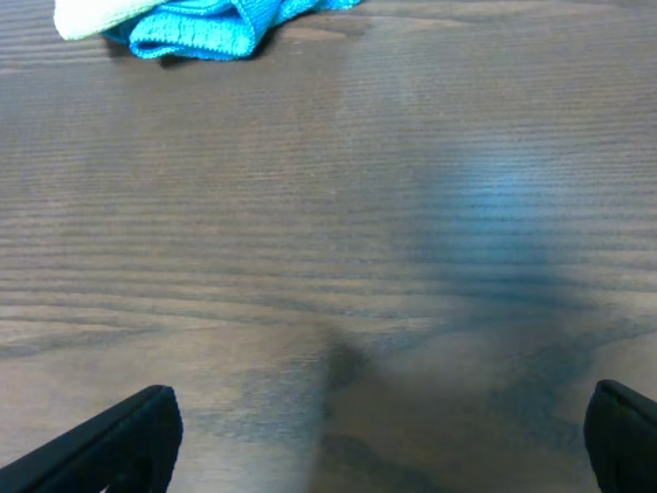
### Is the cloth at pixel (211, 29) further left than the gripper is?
Yep.

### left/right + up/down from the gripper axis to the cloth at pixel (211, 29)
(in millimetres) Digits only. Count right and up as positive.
-94, 73

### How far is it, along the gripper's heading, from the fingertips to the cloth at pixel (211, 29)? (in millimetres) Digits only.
214

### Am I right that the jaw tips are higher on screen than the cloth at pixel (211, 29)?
Nope.

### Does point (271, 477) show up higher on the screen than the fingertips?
Nope.

